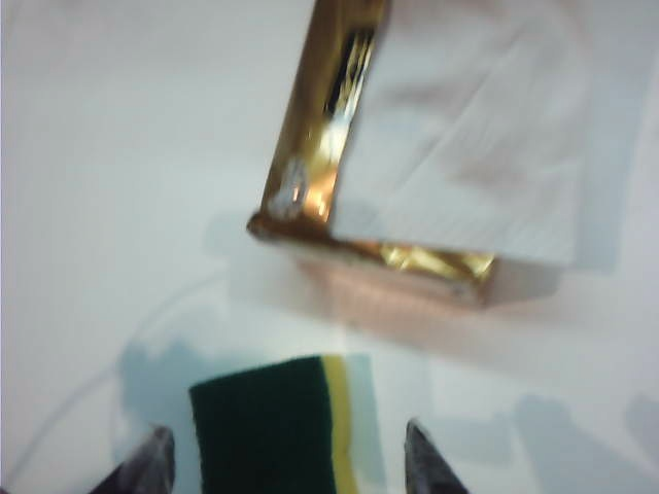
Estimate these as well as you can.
To bring the tool in line with the sponge at (273,433), nudge it left.
The approach depth from the fingertips to the sponge at (273,433) is about 6.9 centimeters.
The vertical component of the sponge at (273,433)'s offset from the gripper axis, in the wrist image, is 9.5 centimeters down.
